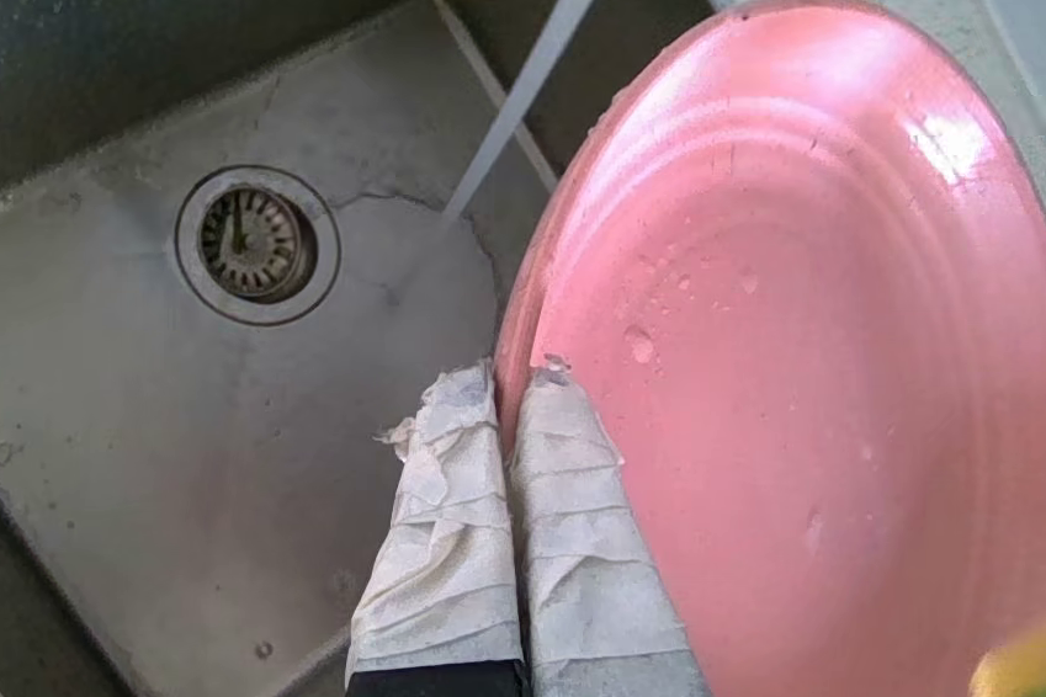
How far does the drain strainer seen at (253, 228) lie from the point of view of this shot? (in inches) approx. 23.0 inches
Looking at the drain strainer seen at (253, 228), how wide is it? (in inches) approx. 4.6 inches
